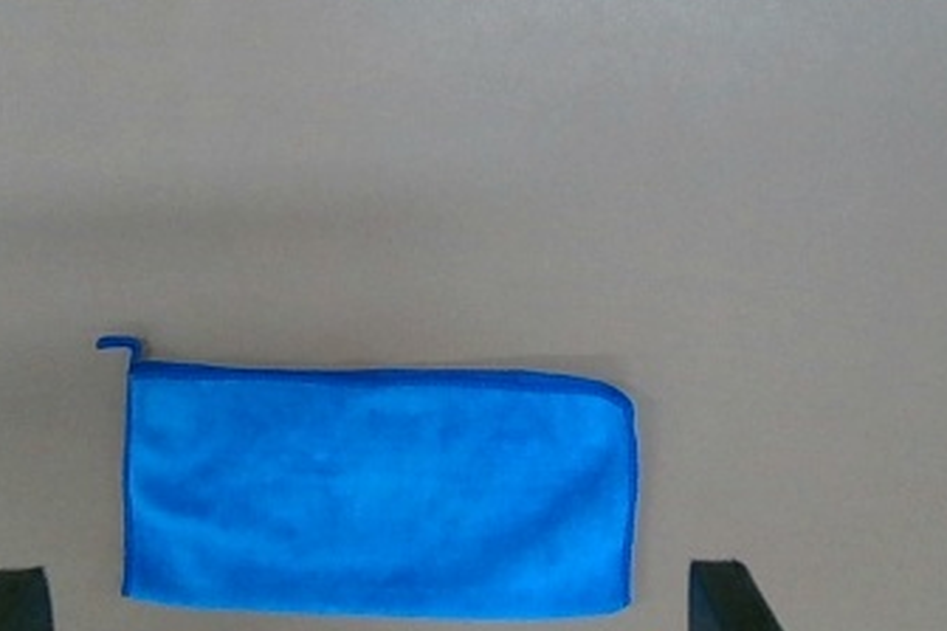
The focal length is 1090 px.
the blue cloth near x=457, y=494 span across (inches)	6
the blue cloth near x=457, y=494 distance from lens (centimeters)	64
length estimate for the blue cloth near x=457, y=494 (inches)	12
